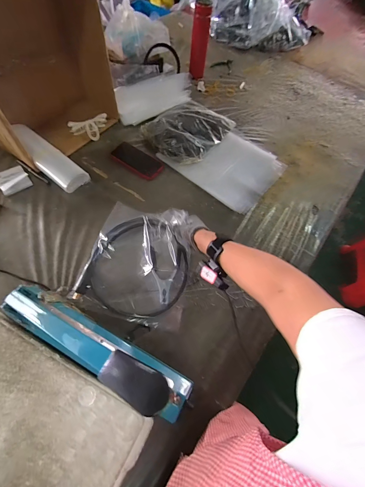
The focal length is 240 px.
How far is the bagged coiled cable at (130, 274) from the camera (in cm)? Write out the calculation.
Edge pixels: (172, 209), (151, 328)
Actual span ≈ 29.3 cm
Apparent span = √((172 − 151)² + (328 − 209)²) = 121 px
Depth = focal length × actual span / apparent span = 240 × 29.3 / 121 = 58.1 cm
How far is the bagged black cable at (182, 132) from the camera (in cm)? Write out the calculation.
Edge pixels: (153, 152), (220, 114)
Actual span ≈ 25.7 cm
Apparent span = √((220 − 153)² + (152 − 114)²) = 77 px
Depth = focal length × actual span / apparent span = 240 × 25.7 / 77 = 80.1 cm
